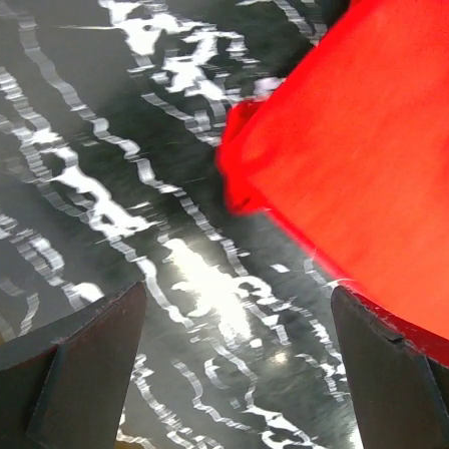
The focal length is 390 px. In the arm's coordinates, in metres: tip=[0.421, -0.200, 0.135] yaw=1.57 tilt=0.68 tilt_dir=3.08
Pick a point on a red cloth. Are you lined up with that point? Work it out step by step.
Red cloth: at (405, 152)
Spot straight below the gripper: (231, 239)
Offset right in the picture ~ 0.112 m
Offset up in the picture ~ 0.059 m
Picture right, in the arm's axes = (cos(yaw), sin(yaw)) = (cos(1.57), sin(1.57)) = (0.001, 1.000)
Picture up, in the arm's axes = (-sin(yaw), cos(yaw)) = (-1.000, 0.001)
Move = offset right * picture right + offset up * picture up = 0.112 * (0.001, 1.000) + 0.059 * (-1.000, 0.001) = (-0.059, 0.112) m
Goal = tip + move = (0.421, -0.200) + (-0.059, 0.112) = (0.362, -0.088) m
Length of the move = sqrt((-0.059)**2 + 0.112**2) = 0.127 m
Lined up (within 0.02 m)? 0.127 >= 0.02, so no
